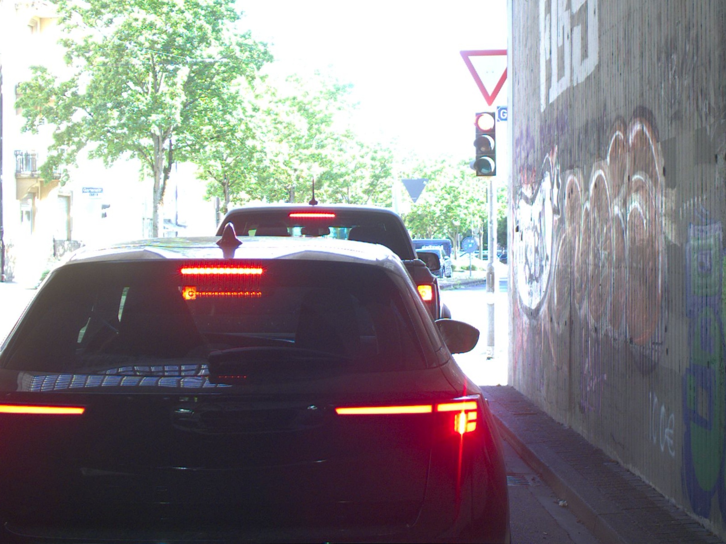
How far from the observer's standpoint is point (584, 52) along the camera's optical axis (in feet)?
38.7

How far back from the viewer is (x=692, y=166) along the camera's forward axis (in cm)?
826

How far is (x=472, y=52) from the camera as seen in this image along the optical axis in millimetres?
19313

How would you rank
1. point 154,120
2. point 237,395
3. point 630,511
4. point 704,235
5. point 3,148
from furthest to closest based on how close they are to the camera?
point 3,148
point 154,120
point 630,511
point 704,235
point 237,395

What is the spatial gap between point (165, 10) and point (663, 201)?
47.7m

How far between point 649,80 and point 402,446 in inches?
219

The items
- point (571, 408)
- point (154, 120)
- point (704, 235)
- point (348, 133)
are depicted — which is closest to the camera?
point (704, 235)

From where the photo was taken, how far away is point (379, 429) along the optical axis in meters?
4.38

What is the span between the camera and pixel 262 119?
58274 mm

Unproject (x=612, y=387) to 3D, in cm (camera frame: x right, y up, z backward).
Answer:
(172, -79, -1075)

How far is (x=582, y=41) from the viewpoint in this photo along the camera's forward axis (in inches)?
468

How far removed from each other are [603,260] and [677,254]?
2.45 metres

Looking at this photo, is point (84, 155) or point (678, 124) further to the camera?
point (84, 155)

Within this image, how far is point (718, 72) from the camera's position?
25.0 ft

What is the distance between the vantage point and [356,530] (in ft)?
14.2

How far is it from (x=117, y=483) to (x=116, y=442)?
0.12 m

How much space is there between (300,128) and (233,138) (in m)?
6.95

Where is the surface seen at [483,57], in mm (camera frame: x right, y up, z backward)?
(1516, 2694, -19629)

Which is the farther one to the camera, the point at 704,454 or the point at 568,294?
the point at 568,294

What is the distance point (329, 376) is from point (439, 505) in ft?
1.59

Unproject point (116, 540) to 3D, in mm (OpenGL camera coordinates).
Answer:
(-687, -744, -4342)

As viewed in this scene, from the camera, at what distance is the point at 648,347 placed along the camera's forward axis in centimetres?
951
